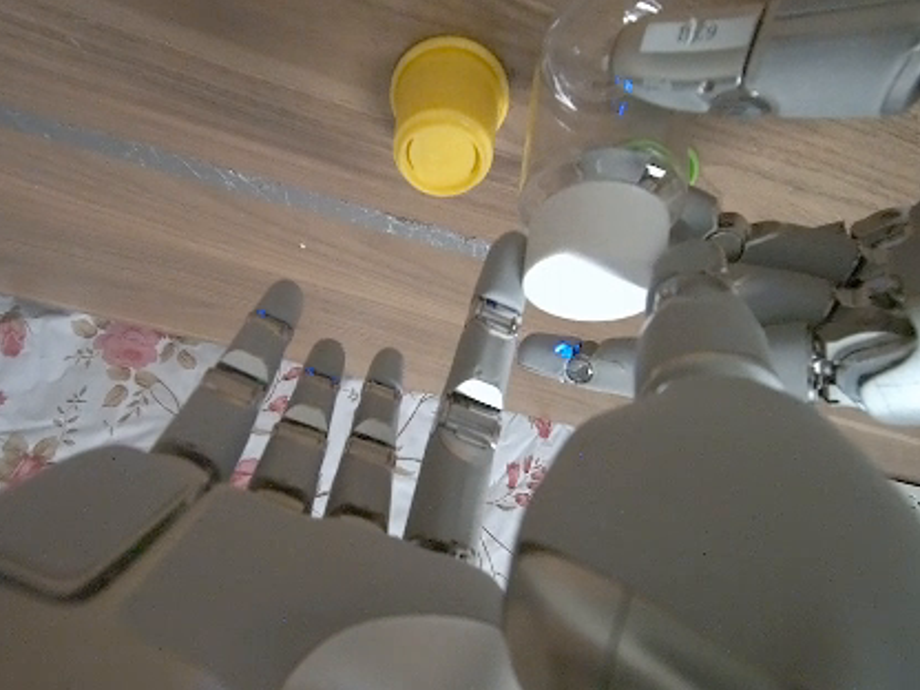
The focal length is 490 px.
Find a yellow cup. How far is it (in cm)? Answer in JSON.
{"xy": [447, 118], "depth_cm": 20.1}
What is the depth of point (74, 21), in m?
0.216
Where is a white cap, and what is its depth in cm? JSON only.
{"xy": [591, 253], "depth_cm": 12.8}
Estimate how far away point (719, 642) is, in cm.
4.2
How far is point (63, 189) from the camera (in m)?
0.319
